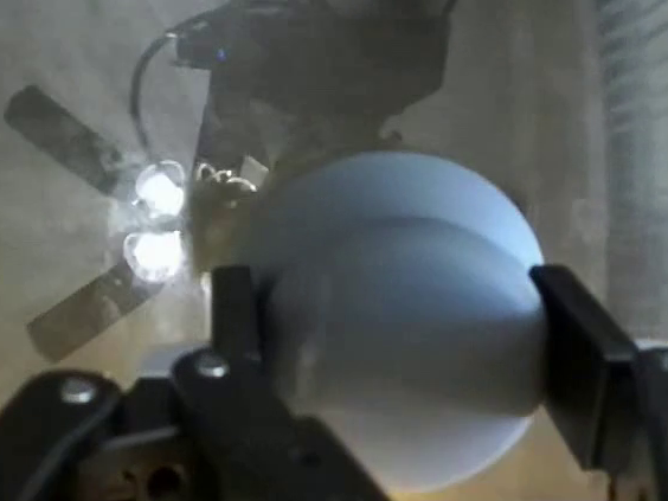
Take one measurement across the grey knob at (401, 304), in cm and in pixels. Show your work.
Physical size ≈ 5.9 cm
Edge pixels: (349, 156), (464, 480)
Size in the image = √((464 − 349)² + (480 − 156)²) = 344 px
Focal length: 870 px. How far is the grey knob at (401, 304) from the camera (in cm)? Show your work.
Depth = focal length × physical size / size in the image = 870 × 5.9 / 344 = 14.9 cm
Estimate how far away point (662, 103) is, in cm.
19.0
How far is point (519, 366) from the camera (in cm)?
14.2
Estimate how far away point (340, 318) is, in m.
0.142
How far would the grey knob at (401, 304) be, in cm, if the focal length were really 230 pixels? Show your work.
Depth = focal length × physical size / size in the image = 230 × 5.9 / 344 = 3.9 cm
